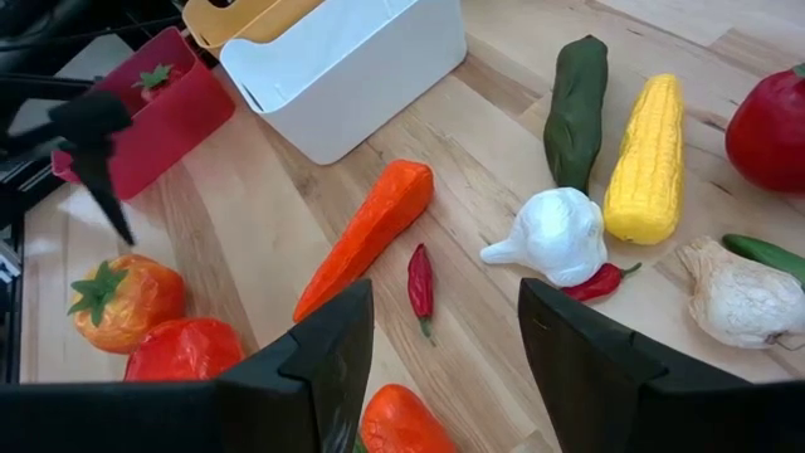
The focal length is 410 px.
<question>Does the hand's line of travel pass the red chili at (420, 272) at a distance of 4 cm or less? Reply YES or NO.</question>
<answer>NO</answer>
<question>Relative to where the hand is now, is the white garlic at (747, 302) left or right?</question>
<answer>Right</answer>
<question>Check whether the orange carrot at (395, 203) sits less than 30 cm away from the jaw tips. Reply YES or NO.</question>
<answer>YES</answer>
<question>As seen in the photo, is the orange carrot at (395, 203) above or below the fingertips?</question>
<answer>Above</answer>
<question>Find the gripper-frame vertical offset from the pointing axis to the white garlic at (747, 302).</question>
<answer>Down by 4.0 cm</answer>
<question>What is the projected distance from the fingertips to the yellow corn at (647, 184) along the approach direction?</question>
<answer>Approx. 12.6 cm</answer>
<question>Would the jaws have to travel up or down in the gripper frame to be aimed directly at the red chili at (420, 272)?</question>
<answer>Down</answer>
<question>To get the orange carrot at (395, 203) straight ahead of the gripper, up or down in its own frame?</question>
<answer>Down</answer>
